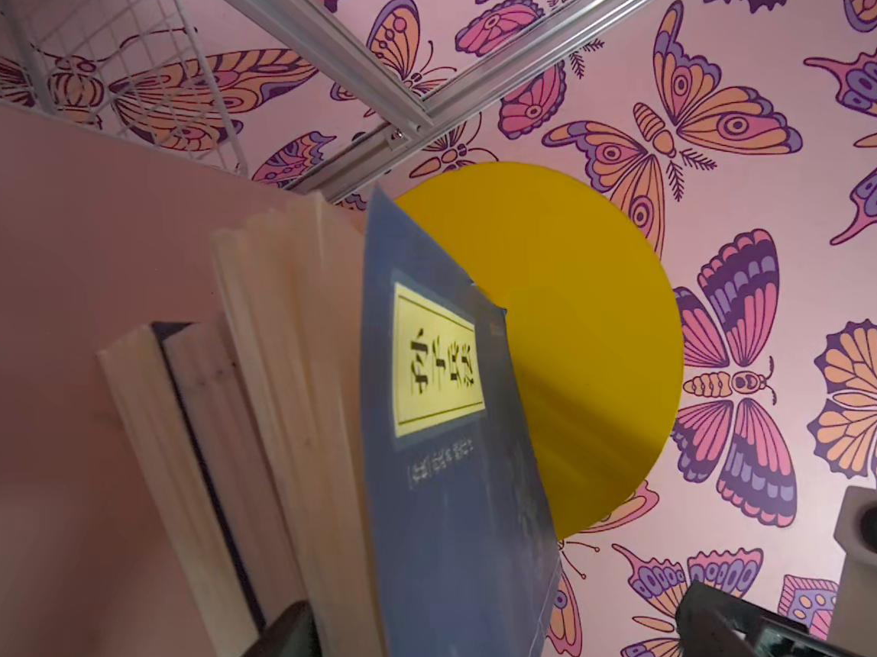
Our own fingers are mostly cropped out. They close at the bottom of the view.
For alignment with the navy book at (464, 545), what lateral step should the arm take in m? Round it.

left 0.01 m

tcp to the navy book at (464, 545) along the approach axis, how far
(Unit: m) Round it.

0.03 m

